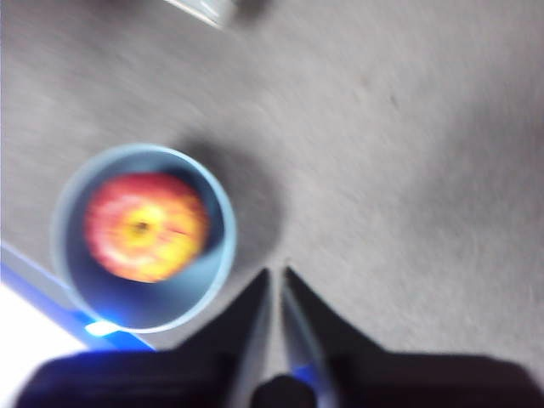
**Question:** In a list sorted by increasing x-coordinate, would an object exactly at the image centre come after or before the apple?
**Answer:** after

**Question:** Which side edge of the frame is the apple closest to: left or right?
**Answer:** left

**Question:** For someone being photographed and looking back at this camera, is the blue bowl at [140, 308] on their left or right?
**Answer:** right

